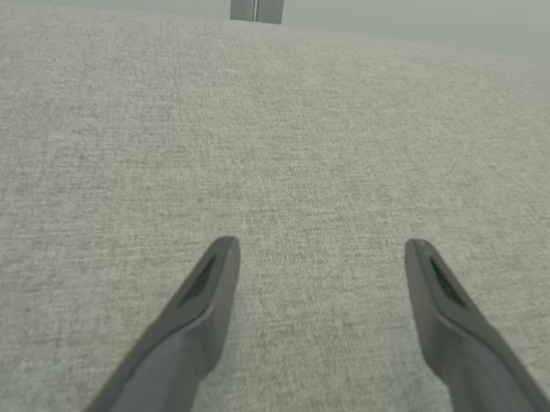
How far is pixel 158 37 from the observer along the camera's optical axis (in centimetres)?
24.5

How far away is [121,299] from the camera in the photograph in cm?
11.2

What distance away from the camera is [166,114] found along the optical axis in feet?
0.587

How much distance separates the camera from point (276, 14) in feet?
1.967

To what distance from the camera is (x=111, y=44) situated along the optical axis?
0.744 feet

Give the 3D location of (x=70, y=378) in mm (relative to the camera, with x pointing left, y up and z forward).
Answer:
(47, -40, 96)

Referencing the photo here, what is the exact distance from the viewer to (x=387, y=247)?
0.447ft

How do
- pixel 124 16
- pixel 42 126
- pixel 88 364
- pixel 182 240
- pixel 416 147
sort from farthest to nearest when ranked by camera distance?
pixel 124 16 → pixel 416 147 → pixel 42 126 → pixel 182 240 → pixel 88 364

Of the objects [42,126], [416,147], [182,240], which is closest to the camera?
[182,240]

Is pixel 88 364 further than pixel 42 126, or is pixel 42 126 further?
pixel 42 126

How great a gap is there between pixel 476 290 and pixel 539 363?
0.027 meters

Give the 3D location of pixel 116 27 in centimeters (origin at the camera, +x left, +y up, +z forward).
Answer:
(9.0, 10.3, 24.9)

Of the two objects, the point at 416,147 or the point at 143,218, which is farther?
the point at 416,147

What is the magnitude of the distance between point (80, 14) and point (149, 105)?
123mm

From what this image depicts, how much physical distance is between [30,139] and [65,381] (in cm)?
9.8

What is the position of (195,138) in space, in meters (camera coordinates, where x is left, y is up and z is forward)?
(0.031, 0.027, 0.168)

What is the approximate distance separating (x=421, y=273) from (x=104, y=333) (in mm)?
78

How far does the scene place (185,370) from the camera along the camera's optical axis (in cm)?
7.2

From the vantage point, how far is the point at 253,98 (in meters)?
0.198

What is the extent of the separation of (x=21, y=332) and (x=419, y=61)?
0.266 m

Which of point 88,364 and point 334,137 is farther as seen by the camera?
point 334,137

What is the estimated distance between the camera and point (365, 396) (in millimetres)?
99

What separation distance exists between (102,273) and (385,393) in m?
0.083
